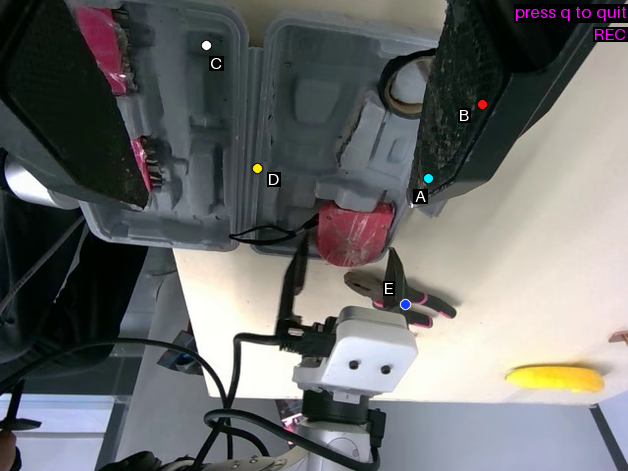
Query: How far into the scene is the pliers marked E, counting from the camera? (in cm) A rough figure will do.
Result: 30
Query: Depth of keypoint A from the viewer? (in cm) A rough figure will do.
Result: 9
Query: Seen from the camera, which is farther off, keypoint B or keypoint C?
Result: keypoint C
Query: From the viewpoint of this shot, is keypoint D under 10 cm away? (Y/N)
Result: N
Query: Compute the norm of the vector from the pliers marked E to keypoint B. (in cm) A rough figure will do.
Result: 25
